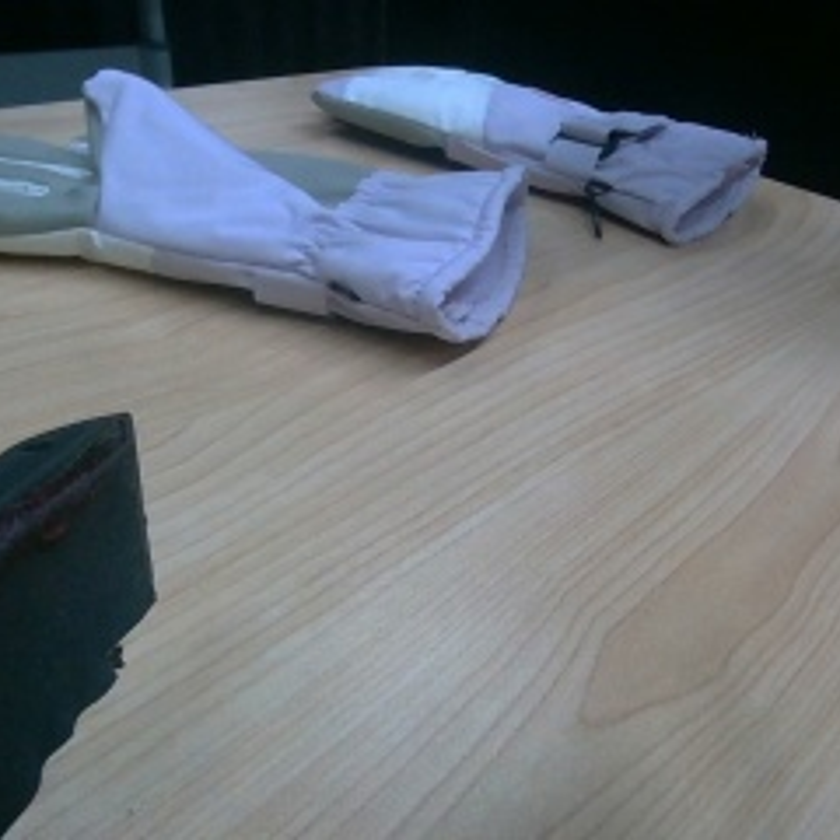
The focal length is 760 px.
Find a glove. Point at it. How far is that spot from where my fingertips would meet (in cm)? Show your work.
Where the fingertips would meet: at (513, 470), depth ≈ 11.4 cm
Glove: at (656, 169), depth ≈ 34.7 cm
Forward = object depth - fingertip depth = 34.7 - 11.4 = 23.3 cm
Right of the fingertips ≈ 8.6 cm
Down from the fingertips ≈ -12.2 cm
Straight-line distance = sqrt(forward^2 + right^2 + down^2) = sqrt(23.3^2 + 8.6^2 + (-12.2)^2) = 27.7 cm
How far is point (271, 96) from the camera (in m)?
0.52
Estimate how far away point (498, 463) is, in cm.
20.9
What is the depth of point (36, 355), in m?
0.23
